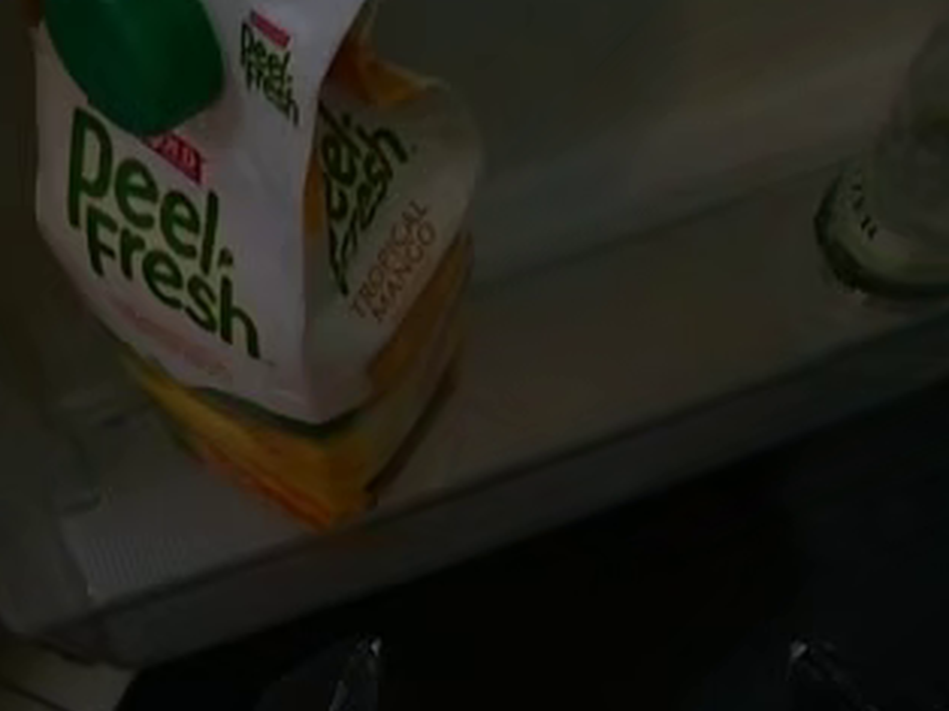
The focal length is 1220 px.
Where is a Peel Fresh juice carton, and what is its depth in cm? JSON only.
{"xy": [237, 207], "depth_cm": 20.7}
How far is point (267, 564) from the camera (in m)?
0.365
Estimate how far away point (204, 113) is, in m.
0.194
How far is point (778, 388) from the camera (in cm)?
37.9
